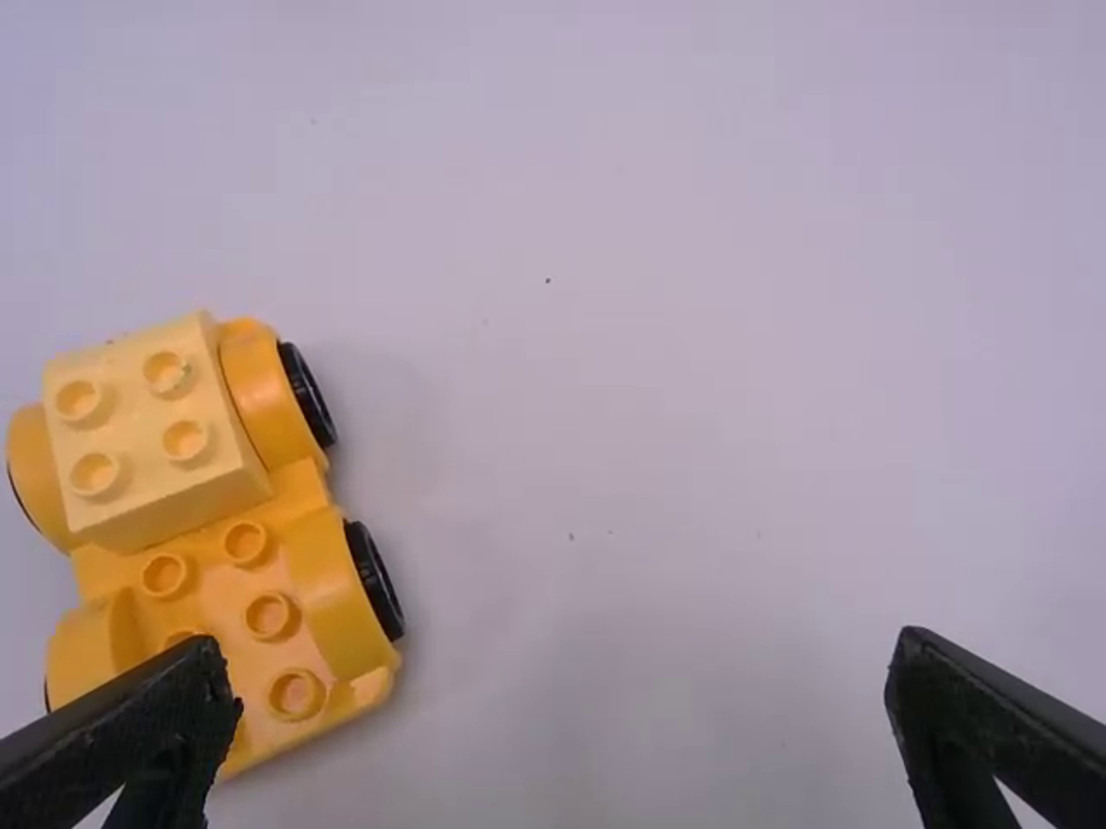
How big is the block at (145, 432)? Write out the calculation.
Actual size ~ 4.2 cm
Edges: (114, 340), (179, 534)
Size in pixels = sqrt((179 - 114)**2 + (534 - 340)**2) = 205 px
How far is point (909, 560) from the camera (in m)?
0.17
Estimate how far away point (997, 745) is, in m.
0.07
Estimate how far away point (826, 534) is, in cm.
16.9
